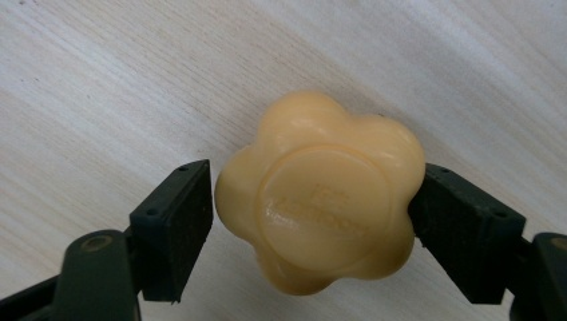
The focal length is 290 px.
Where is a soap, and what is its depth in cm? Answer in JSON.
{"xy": [320, 194], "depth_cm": 7.1}
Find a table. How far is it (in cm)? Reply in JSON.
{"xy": [100, 80], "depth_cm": 11.2}
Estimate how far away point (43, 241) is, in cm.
12.9
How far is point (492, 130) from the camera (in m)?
0.110
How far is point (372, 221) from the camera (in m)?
0.072
